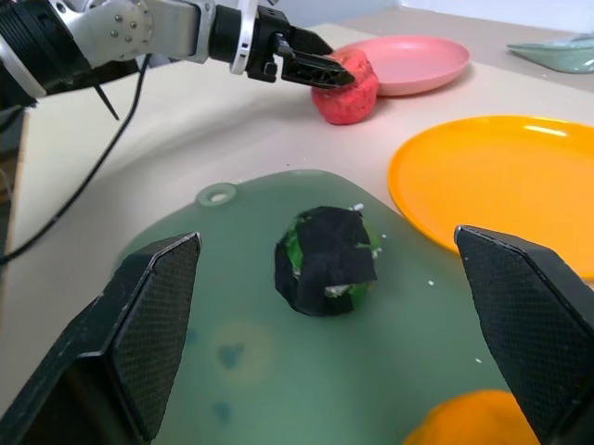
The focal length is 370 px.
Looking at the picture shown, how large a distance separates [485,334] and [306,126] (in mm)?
353

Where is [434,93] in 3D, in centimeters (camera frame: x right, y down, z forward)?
(17.0, -15.4, 43.4)

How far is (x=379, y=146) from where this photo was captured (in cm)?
35.8

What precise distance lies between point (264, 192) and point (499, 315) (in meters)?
0.26

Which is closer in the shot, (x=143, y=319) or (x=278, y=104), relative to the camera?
(x=143, y=319)

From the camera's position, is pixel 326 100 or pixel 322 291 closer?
pixel 322 291

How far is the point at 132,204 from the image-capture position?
0.34m

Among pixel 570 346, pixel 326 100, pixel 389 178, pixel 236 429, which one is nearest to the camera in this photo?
pixel 570 346

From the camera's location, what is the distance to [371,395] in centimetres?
17.7

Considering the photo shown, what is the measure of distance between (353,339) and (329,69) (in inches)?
10.34

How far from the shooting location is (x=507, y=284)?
7.7 cm

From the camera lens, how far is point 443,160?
1.045 feet

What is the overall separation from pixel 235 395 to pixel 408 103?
1.194 ft

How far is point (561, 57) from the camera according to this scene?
17.43 inches

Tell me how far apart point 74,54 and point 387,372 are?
316mm

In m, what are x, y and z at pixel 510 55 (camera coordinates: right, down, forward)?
(0.298, -0.229, 0.496)

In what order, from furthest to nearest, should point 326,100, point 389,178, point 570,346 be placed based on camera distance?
point 326,100 → point 389,178 → point 570,346

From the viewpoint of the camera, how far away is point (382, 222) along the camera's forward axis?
271 millimetres

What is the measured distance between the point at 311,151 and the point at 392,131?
0.286ft

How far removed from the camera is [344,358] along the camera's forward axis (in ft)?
0.64

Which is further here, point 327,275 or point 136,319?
point 327,275

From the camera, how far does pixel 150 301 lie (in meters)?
0.07

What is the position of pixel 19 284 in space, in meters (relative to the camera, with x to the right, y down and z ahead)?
(-0.211, 0.048, 0.280)
